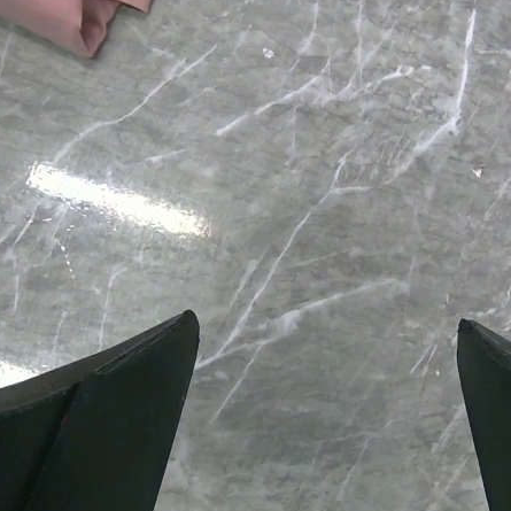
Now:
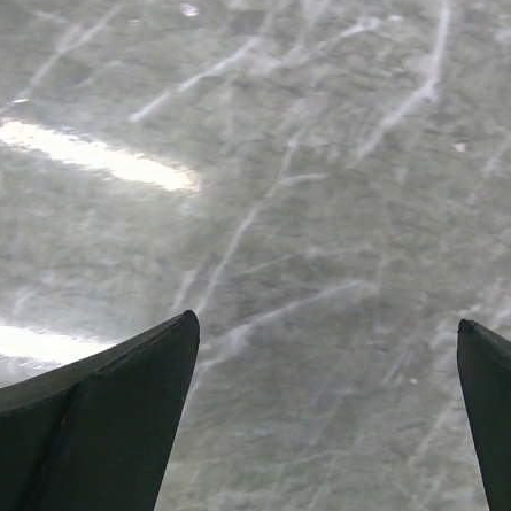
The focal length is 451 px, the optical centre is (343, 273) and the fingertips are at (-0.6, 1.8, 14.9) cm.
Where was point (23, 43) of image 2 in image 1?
[140, 71]
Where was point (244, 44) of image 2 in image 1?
[308, 81]
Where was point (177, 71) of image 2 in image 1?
[255, 98]
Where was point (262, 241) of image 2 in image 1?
[314, 239]
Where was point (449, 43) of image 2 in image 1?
[469, 89]
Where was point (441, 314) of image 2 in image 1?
[461, 314]
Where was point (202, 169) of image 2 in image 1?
[269, 176]
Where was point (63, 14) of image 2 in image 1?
[173, 51]
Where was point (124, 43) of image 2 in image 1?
[216, 74]
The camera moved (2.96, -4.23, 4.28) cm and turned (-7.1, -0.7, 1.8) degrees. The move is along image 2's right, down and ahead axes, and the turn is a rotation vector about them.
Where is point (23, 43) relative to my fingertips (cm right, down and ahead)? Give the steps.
Same point in image 1: (140, 71)
Lens distortion: small
Without the rotation = (140, 71) rotated by (7.1, 0.7, -1.8) degrees = (126, 8)
Parallax in x = 126 − 23 = 103 px
Pixels from centre = 126 − 343 = -217 px
Depth = (focal length × move right − pixels from centre × move ahead) ÷ parallax = (451 × 2.96 − (-217) × 4.28) ÷ 103 = (1334.96 − (-928.76)) ÷ 103 = 2263.72 ÷ 103 = 22.0 cm
Right of the camera ≈ -15.9 cm
Down from the camera ≈ -11.5 cm
Offset = (right, down, depth) − fingertips = (-15.9, -11.5, 22.0) − (-0.6, 1.8, 14.9) = (-15.3, -13.3, 7.1) cm
Would the fingertips close on that exact spot? no
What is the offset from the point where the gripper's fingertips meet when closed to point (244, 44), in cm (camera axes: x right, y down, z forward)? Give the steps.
Same point in image 1: (308, 81)
Lens distortion: small
Without the rotation = (308, 81) rotated by (7.1, 0.7, -1.8) degrees = (304, 12)
Parallax in x = 304 − 244 = 60 px
Pixels from centre = 304 − 343 = -39 px
Depth = (focal length × move right − pixels from centre × move ahead) ÷ parallax = (451 × 2.96 − (-39) × 4.28) ÷ 60 = (1334.96 − (-166.92)) ÷ 60 = 1501.88 ÷ 60 = 25.0 cm
Right of the camera ≈ -5.6 cm
Down from the camera ≈ -12.9 cm
Offset = (right, down, depth) − fingertips = (-5.6, -12.9, 25.0) − (-0.6, 1.8, 14.9) = (-5.0, -14.7, 10.1) cm
Would the fingertips close on that exact spot? no
